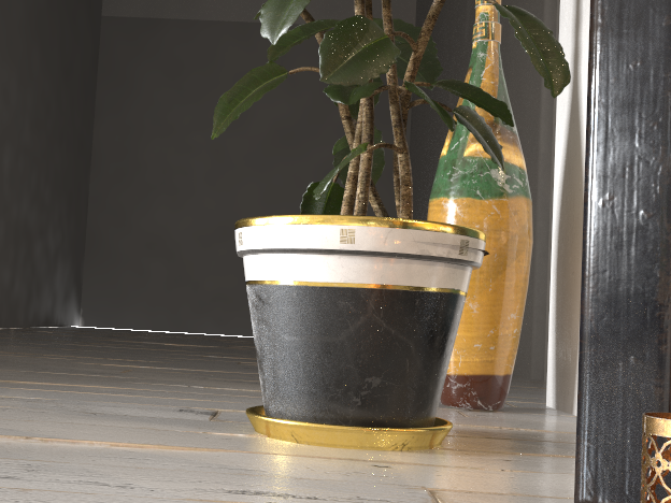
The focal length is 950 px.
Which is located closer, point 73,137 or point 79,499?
point 79,499

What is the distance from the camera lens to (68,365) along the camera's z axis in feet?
8.31

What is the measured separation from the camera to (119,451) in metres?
1.08

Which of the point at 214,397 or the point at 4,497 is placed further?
the point at 214,397

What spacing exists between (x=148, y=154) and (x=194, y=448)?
6916 millimetres

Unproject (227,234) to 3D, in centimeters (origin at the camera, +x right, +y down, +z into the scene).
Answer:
(-89, -14, 780)

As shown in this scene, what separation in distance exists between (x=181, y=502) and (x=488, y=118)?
4.32 ft

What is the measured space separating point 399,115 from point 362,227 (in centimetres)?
23

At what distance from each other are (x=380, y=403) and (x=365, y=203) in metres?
0.28

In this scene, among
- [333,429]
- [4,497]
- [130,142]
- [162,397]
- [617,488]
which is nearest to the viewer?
[4,497]

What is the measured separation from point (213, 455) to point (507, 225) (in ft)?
3.18

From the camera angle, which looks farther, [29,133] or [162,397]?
[29,133]

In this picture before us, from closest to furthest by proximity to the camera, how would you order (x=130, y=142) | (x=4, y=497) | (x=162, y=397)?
(x=4, y=497)
(x=162, y=397)
(x=130, y=142)

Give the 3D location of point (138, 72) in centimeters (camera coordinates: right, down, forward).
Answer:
(-165, -150, 787)

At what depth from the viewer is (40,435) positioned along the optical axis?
1140mm

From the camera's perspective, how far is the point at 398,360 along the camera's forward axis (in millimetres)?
1242

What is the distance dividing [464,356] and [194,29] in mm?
6525

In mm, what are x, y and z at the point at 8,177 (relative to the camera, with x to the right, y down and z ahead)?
(-1985, -447, 5632)

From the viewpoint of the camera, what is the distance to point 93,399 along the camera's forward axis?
164 cm

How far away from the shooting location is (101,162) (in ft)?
25.6

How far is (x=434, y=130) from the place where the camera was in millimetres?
6323

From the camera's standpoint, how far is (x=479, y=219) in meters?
1.89

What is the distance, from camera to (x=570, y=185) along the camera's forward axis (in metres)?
2.08
